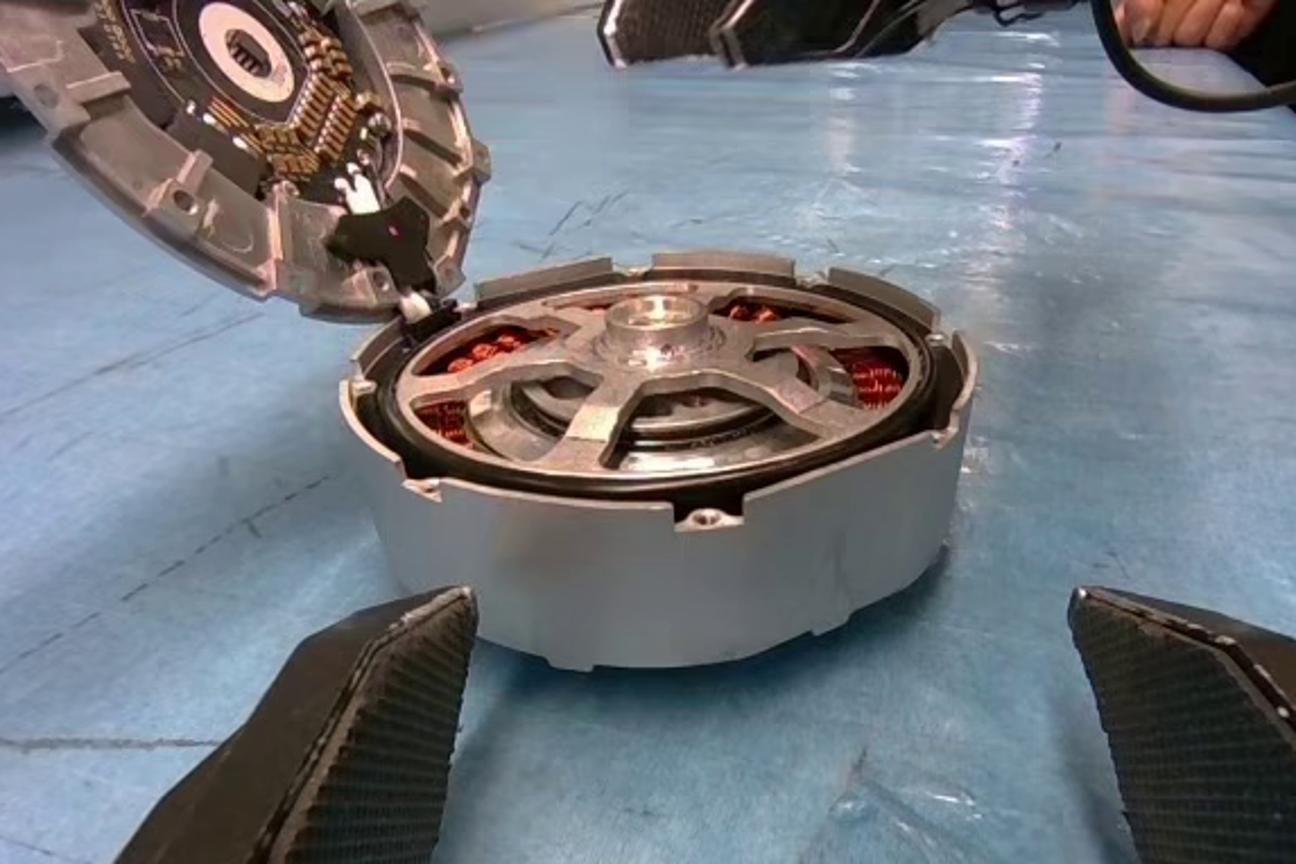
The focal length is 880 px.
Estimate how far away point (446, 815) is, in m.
0.108
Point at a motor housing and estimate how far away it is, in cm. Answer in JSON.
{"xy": [657, 564], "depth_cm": 10.3}
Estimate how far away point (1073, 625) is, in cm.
10.1
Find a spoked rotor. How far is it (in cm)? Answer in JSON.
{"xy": [657, 394], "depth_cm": 12.6}
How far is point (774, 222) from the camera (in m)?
0.304
